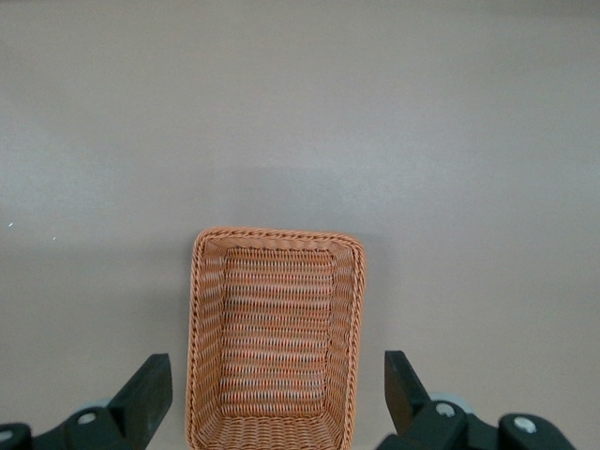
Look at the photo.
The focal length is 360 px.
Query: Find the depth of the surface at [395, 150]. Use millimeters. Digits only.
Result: 566
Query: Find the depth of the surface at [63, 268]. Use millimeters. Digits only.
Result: 567
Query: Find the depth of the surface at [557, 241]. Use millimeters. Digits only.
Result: 577
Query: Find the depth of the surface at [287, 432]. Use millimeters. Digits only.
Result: 561
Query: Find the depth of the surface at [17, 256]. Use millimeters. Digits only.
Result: 565
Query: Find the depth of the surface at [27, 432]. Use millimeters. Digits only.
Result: 100
